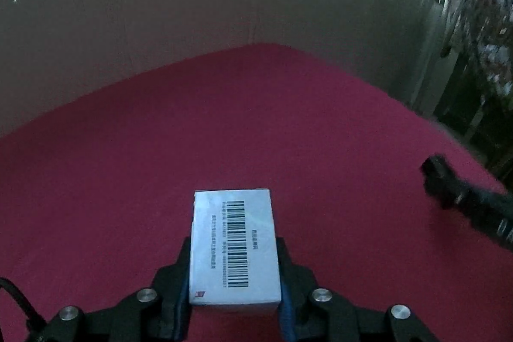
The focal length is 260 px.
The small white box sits 0.09 meters from the camera.
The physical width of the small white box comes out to 0.03 meters.
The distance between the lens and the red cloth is 0.17 meters.
